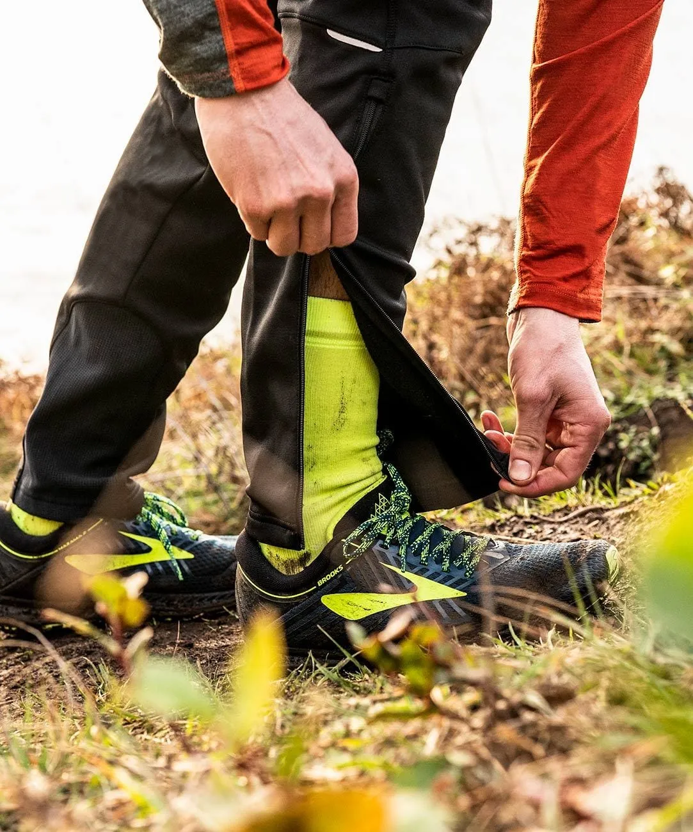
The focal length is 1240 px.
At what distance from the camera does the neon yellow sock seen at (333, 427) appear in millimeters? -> Approximately 972 mm.
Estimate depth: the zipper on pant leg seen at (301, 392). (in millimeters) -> Estimated at 950 mm.
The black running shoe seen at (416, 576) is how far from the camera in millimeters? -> That's 965 mm.
